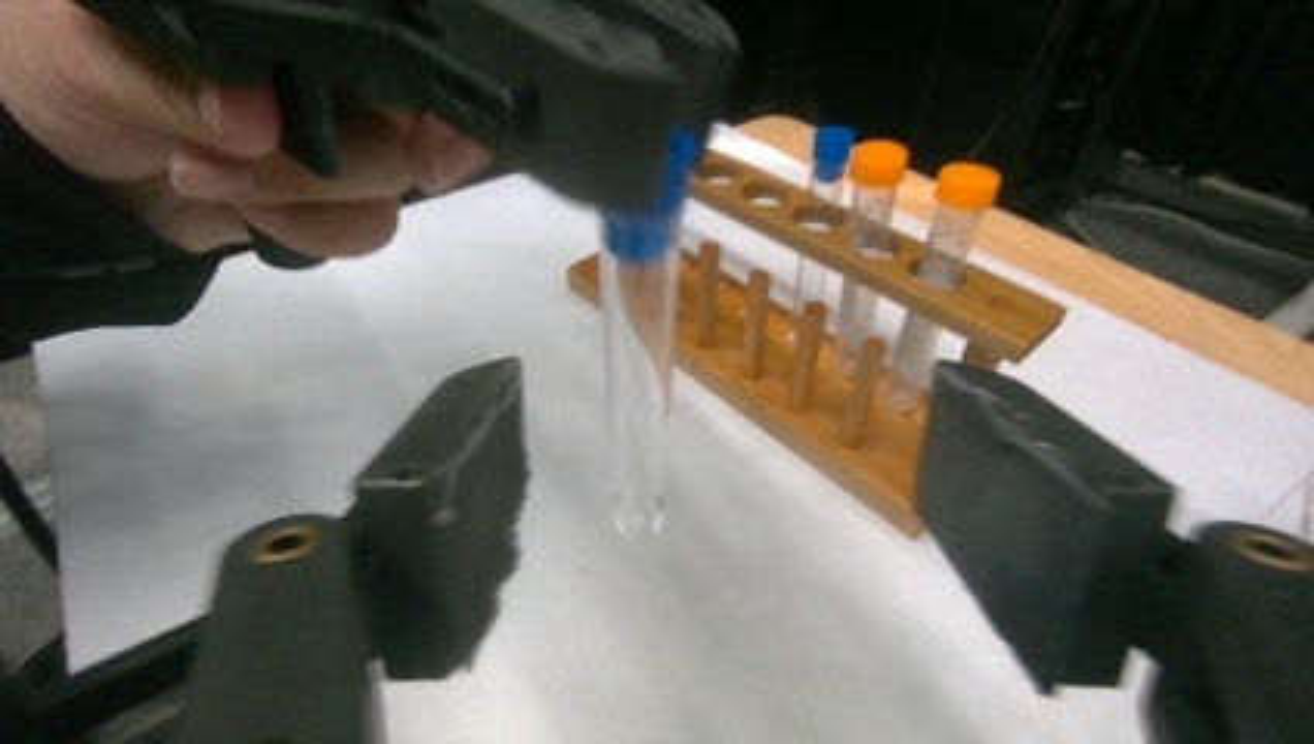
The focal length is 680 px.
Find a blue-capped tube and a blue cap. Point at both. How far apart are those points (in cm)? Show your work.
Blue-capped tube: at (639, 234), depth ≈ 11.1 cm
Blue cap: at (832, 144), depth ≈ 27.9 cm
Offset across the image ≈ 10.5 cm
Depth offset = 27.9 - 11.1 = 16.8 cm
Distance = √(offset across the image² + depth offset²) = √(10.5² + 16.8²) = 19.8 cm
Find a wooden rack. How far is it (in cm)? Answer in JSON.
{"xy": [760, 364], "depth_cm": 32.4}
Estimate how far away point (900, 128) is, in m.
1.507
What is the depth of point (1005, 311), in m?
0.250
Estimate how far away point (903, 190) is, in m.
0.542
